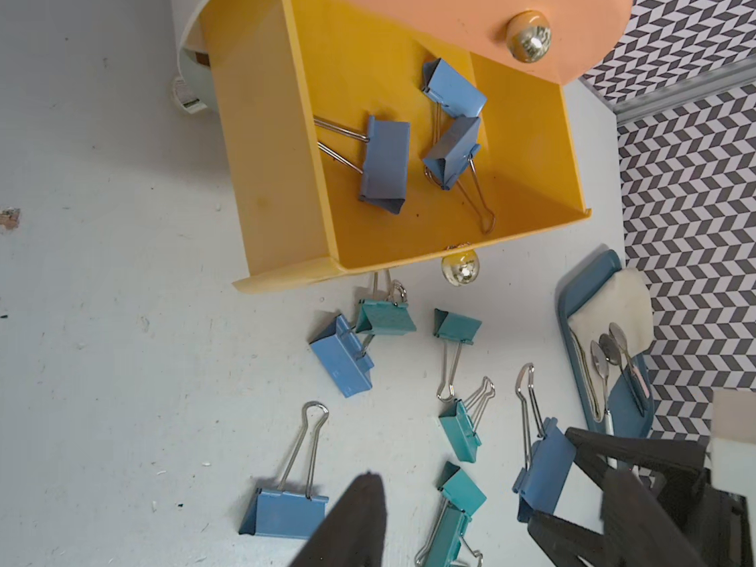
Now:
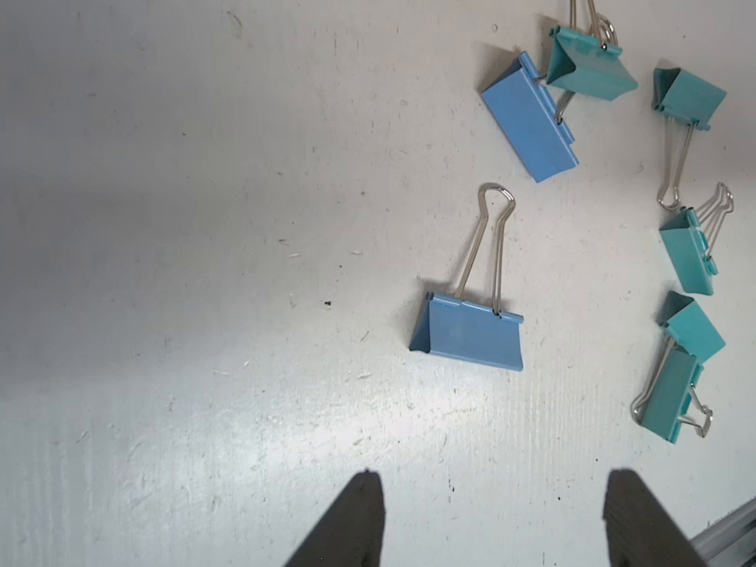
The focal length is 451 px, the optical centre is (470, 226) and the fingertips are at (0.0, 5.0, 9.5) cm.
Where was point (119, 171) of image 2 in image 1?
[45, 430]
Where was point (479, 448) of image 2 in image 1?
out of view
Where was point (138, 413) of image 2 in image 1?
out of view
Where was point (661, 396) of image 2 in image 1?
[438, 546]
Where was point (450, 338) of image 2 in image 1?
[271, 521]
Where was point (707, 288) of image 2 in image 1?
[471, 457]
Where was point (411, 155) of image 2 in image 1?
[255, 390]
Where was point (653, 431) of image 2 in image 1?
out of view
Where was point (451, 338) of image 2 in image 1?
[272, 521]
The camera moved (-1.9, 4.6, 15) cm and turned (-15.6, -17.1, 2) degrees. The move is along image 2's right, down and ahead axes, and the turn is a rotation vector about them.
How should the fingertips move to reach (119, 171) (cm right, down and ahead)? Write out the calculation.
Same point in image 1: (45, 430)
Lens distortion: small
With the camera's turn undone = (45, 430) rotated by (15.6, 17.1, -2) degrees = (271, 281)
Shift in x = 271 - 119 = 152 px
Pixels from centre = 271 - 470 = -199 px
Depth = (focal length · move right - pixels from centre · move ahead) / shift = (451 · (-1.9) - (-199) · 15) / 152 = (-856.9 - (-2985)) / 152 = 2128.1 / 152 = 14.0 cm
Right of the camera = (x - centre x) · depth / focal length = (119 - 470) · 14.0 / 451 = -10.9 cm
Down from the camera = (y - centre y) · depth / focal length = (171 - 226) · 14.0 / 451 = -1.7 cm
From the fingertips = (right, down, depth) - fingertips = (-10.9, -1.7, 14.0) - (0.0, 5.0, 9.5) = (-10.9, -6.7, 4.5) cm
Would the fingertips close on that exact spot? no
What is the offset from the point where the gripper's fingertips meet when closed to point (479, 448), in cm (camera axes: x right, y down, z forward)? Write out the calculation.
Same point in image 1: out of view, so can't triangulate
Depth by eye ≈ 22.3 cm
Right of the camera ≈ 0.4 cm
Down from the camera ≈ 10.3 cm
From the fingertips = (right, down, depth) - fingertips = (0.4, 10.3, 22.3) - (0.0, 5.0, 9.5) = (0.4, 5.3, 12.8) cm
Would the fingertips close on that exact spot? no
